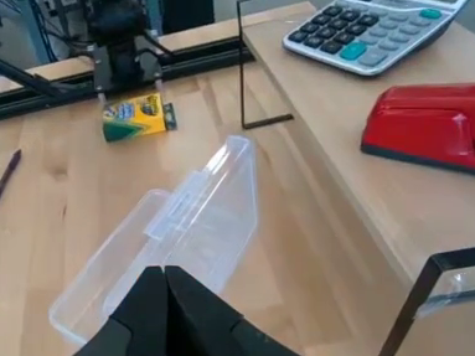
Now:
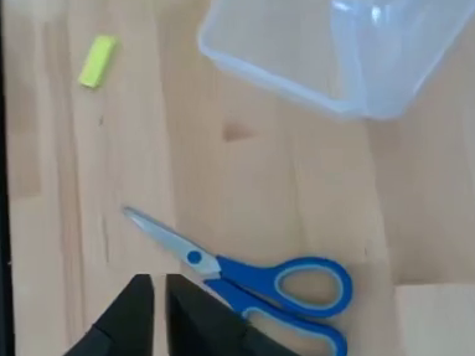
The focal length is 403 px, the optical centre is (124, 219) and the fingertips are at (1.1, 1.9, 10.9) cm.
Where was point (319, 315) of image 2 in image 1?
out of view
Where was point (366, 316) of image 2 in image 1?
out of view
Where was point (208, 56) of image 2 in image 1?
[55, 327]
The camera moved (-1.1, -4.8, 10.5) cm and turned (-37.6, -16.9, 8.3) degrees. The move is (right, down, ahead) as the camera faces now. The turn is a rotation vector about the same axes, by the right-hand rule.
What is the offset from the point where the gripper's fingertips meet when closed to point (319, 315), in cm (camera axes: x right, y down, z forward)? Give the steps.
In image 1: out of view, so can't triangulate
Depth ≈ 26.8 cm
Right of the camera = (x - centre x) * depth / focal length = (319 - 124) * 26.8 / 403 = 13.0 cm
Down from the camera = (y - centre y) * depth / focal length = (315 - 219) * 26.8 / 403 = 6.4 cm
From the fingertips = (right, down, depth) - fingertips = (13.0, 6.4, 26.8) - (1.1, 1.9, 10.9) = (11.9, 4.5, 15.9) cm
Would closing now pinch that exact spot? no
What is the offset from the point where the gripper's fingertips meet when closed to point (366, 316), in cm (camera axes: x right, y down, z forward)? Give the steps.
In image 1: out of view, so can't triangulate
Depth ≈ 25.9 cm
Right of the camera ≈ 15.8 cm
Down from the camera ≈ 6.3 cm
From the fingertips = (right, down, depth) - fingertips = (15.8, 6.3, 25.9) - (1.1, 1.9, 10.9) = (14.7, 4.4, 15.0) cm
Would closing now pinch that exact spot? no
